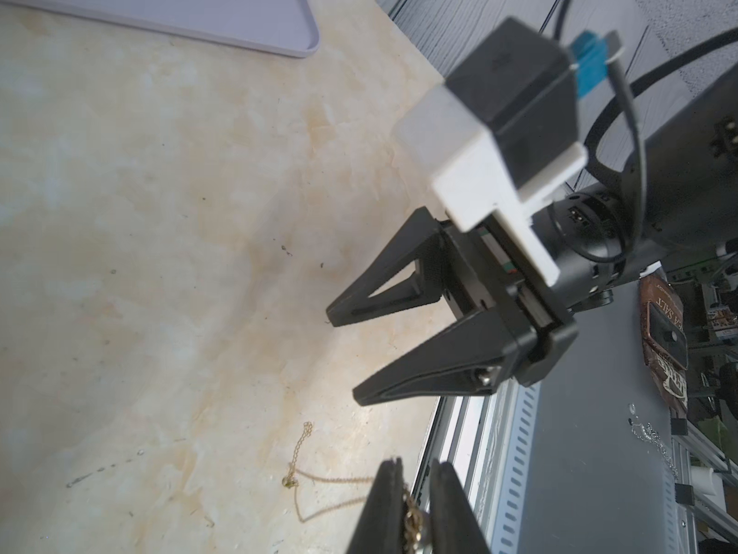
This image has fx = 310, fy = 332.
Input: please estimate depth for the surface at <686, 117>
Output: 11.0 centimetres.
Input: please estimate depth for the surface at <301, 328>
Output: 27.4 centimetres.
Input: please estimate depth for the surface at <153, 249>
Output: 24.6 centimetres.
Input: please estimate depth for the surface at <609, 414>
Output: 43.8 centimetres.
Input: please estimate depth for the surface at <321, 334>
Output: 28.1 centimetres.
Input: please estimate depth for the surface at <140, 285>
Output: 23.5 centimetres.
